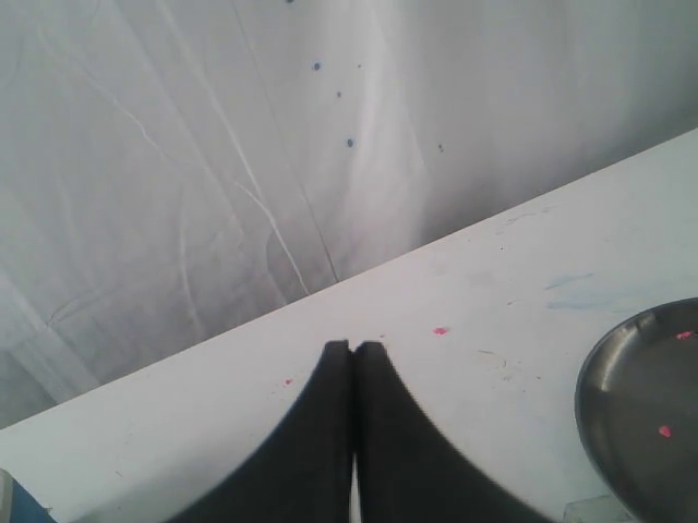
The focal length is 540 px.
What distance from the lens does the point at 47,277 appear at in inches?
26.48

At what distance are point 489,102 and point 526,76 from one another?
0.190 feet

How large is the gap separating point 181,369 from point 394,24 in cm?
48.2

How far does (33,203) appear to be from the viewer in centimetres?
62.7

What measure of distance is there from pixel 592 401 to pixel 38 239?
61.9cm

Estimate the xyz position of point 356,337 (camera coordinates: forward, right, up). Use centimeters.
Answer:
(59.9, 1.0, -11.2)

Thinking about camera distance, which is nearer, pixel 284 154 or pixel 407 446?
pixel 407 446

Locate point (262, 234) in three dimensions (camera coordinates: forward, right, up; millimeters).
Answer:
(723, -115, 3)

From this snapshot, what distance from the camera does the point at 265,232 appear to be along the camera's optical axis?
28.45 inches

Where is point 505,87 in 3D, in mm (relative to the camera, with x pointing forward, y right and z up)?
(715, 210, 198)

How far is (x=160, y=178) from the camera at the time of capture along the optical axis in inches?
25.65

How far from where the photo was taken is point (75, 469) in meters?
0.553

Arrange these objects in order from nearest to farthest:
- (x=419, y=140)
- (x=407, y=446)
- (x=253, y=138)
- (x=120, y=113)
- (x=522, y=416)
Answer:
1. (x=407, y=446)
2. (x=522, y=416)
3. (x=120, y=113)
4. (x=253, y=138)
5. (x=419, y=140)

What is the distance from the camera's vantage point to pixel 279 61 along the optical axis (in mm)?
628

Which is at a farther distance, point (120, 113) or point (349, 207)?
point (349, 207)

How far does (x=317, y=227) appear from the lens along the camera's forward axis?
0.741 meters

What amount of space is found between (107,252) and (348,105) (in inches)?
13.94

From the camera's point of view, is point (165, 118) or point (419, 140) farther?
point (419, 140)

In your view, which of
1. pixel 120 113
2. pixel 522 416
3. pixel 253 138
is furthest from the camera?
pixel 253 138

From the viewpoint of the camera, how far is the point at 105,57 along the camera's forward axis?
0.577 metres

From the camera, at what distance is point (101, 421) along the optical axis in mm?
604

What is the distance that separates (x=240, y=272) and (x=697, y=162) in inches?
24.17
